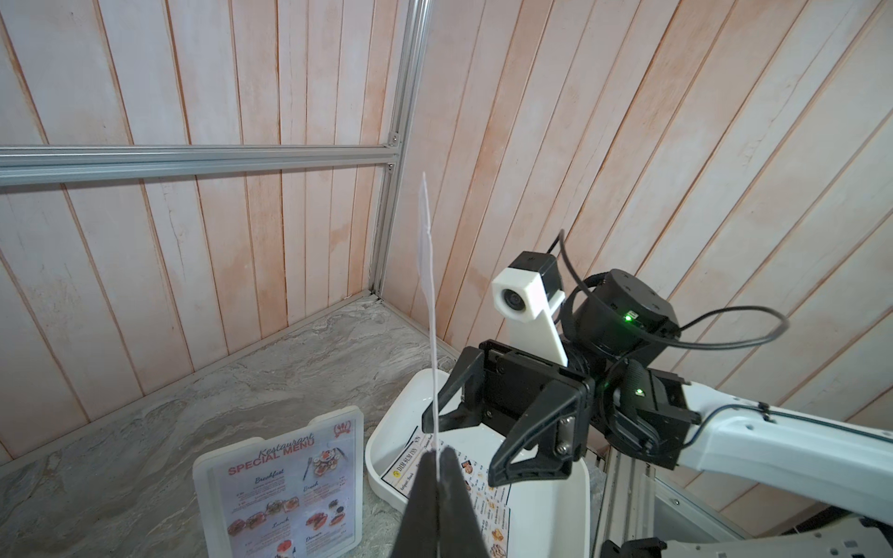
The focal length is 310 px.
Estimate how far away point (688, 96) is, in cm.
48.0
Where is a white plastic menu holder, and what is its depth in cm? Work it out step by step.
Position in the image: (277, 489)
Edge pixels: (194, 481), (362, 481)
Size in the image = 362 − 194 = 168 px
Real size ≈ 18.1 cm
Depth = focal length × real size ÷ size in the image = 310 × 18.1 ÷ 168 = 33.4 cm
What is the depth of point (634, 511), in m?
0.577
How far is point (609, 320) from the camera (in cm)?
26.7
